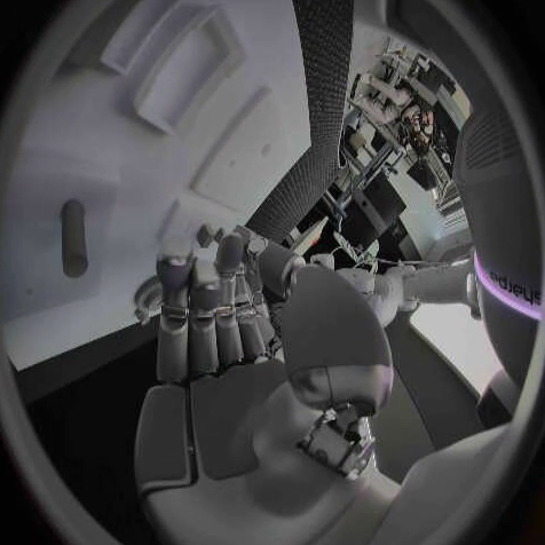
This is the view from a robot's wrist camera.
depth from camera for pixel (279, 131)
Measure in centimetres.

16.1 cm

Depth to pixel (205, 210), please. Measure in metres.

0.175 m

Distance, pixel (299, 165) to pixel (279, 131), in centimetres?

13.0 cm

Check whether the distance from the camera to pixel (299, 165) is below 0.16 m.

No

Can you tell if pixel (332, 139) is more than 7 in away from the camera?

Yes

